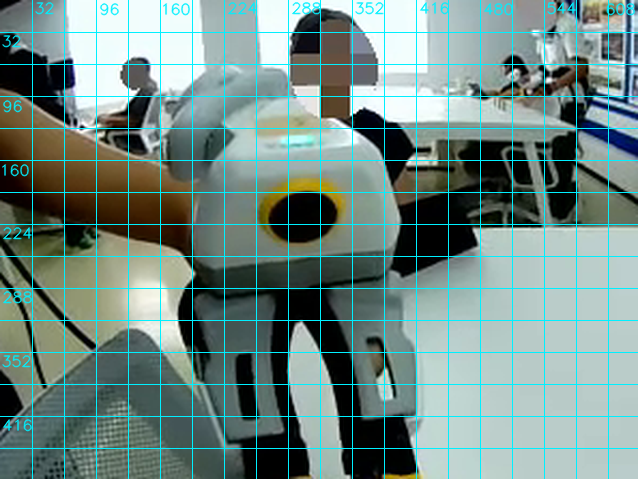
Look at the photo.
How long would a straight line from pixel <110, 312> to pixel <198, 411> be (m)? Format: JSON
{"answer_m": 2.10}

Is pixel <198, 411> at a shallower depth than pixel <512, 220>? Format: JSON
{"answer": true}

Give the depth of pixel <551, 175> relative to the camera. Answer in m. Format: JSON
{"answer_m": 2.25}

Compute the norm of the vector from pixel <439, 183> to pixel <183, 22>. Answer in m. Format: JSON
{"answer_m": 3.16}

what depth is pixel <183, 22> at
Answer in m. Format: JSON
{"answer_m": 4.31}

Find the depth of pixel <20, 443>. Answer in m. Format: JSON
{"answer_m": 0.20}

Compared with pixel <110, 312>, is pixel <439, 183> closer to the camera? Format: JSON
{"answer": false}

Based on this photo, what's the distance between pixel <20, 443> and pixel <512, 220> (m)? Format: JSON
{"answer_m": 2.76}

